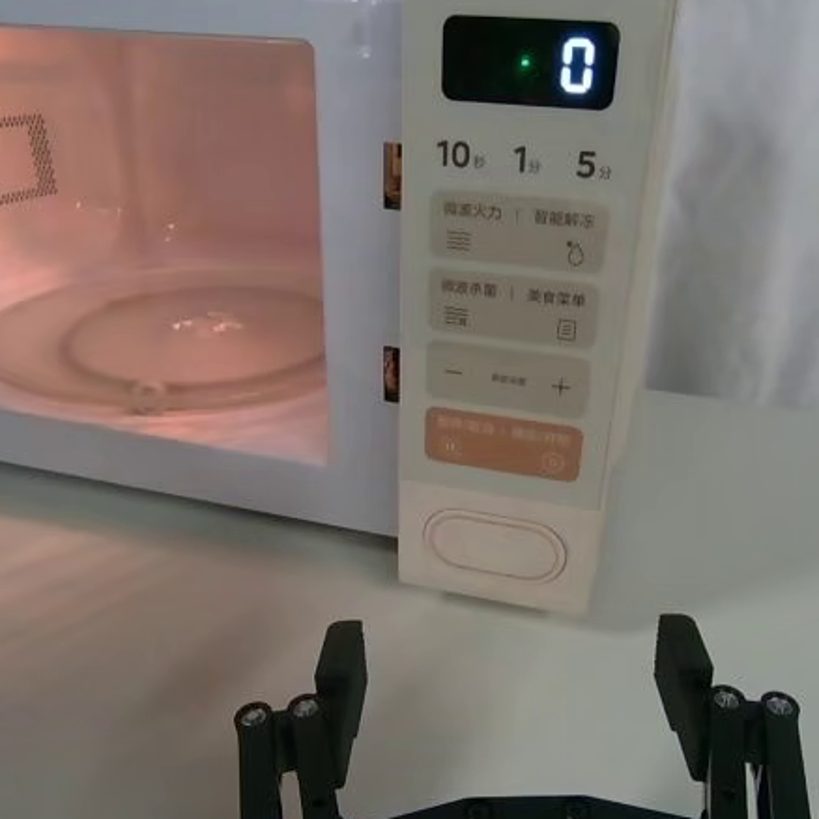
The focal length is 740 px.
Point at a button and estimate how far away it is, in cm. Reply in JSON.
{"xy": [494, 548], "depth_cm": 29.4}
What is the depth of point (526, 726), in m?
0.266
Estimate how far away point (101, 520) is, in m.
0.358
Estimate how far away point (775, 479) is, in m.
0.429
